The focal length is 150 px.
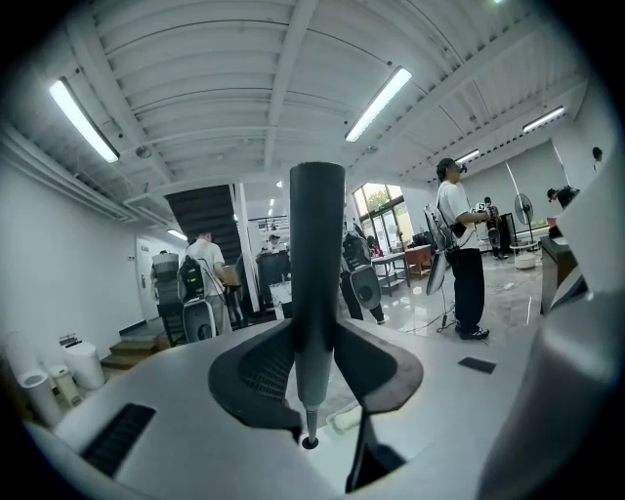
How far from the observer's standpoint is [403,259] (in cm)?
325.5

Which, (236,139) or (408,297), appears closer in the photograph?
(236,139)

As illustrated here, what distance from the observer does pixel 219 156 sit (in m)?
2.060

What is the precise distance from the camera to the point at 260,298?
2660mm

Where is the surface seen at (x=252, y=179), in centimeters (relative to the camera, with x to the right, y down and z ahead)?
(-121.8, -132.3, 264.2)

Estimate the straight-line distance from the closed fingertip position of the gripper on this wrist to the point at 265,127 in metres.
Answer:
2.316

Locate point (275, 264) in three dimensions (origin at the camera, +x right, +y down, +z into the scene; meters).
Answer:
(-0.720, 0.339, 2.707)

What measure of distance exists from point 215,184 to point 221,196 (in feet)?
1.676

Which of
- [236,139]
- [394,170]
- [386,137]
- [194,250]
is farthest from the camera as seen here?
[394,170]

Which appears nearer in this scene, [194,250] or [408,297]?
[194,250]

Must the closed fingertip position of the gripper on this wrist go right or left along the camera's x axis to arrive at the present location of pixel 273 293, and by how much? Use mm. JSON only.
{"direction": "left", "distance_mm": 554}

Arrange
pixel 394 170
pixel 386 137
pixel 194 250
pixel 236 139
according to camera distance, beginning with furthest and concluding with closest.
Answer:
1. pixel 394 170
2. pixel 386 137
3. pixel 236 139
4. pixel 194 250

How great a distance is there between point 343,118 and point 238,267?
3.058 m

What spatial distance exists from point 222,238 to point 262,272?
1.913 meters

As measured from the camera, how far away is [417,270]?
12.352 feet

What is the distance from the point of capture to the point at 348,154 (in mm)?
2961

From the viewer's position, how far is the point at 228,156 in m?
2.175

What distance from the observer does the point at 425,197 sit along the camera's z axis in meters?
5.084

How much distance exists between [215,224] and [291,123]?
2.813 meters

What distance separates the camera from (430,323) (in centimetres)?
153.2

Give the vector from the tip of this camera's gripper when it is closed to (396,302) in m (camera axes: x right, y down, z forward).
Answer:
(1.593, 1.036, 2.431)

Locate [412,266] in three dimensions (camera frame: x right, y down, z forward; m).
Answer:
(2.843, 0.580, 3.793)

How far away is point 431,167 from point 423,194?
72.98 inches

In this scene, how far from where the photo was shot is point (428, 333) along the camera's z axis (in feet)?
4.448

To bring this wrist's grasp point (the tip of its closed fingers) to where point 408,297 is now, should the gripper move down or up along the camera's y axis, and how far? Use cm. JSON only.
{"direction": "down", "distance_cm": 98.3}

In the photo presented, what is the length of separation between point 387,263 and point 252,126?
10.970 feet

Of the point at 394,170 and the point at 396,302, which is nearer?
the point at 396,302
